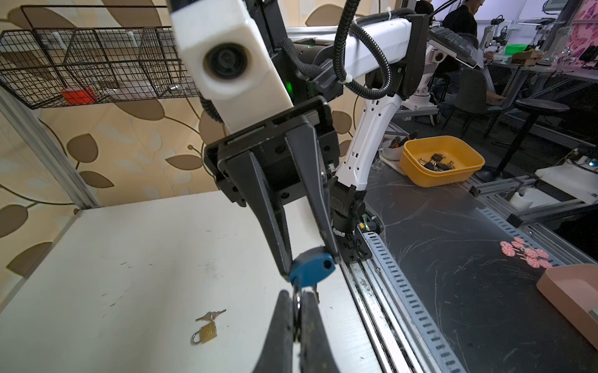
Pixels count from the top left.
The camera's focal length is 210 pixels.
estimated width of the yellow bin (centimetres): 25.5
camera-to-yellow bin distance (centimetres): 76.4
